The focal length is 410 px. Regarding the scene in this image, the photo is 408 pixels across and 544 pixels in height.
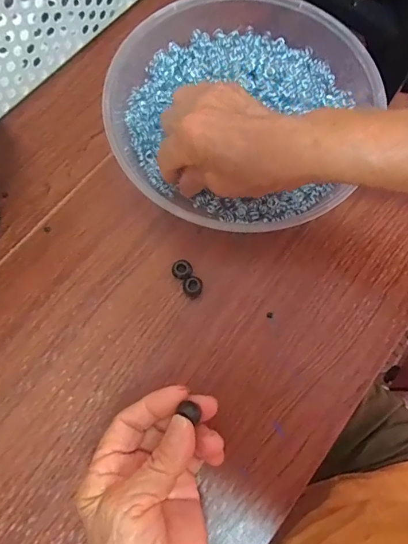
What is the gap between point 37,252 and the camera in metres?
0.34

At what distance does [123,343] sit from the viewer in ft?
1.06

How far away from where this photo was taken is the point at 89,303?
334mm

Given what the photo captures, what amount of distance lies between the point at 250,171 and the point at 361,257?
13.8 cm

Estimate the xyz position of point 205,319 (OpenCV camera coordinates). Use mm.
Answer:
(1, 37, 321)

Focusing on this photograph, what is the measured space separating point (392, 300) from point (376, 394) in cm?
14.8

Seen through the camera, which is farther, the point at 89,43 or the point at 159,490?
the point at 89,43

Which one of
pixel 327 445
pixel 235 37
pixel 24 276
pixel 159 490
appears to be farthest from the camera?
pixel 235 37

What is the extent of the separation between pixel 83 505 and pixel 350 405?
0.19 metres

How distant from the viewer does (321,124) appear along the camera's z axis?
24.8 cm

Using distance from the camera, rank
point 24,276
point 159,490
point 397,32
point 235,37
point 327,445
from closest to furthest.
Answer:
point 159,490 < point 327,445 < point 24,276 < point 235,37 < point 397,32

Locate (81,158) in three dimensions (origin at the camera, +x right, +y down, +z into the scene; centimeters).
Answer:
(-10.6, -9.9, 36.3)

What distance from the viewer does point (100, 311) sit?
1.089ft

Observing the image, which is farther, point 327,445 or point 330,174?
point 327,445

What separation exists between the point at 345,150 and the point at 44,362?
25.9 cm

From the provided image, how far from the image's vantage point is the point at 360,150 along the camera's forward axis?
0.763 feet

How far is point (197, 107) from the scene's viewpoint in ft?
0.84

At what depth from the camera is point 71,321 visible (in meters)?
0.33

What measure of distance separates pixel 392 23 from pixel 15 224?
1.426 ft

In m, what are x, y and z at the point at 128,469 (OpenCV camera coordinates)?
(-0.045, 0.119, 0.256)

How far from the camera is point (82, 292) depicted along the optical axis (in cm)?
33.6

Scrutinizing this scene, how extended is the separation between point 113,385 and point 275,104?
0.25m

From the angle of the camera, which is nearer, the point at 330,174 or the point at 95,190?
the point at 330,174
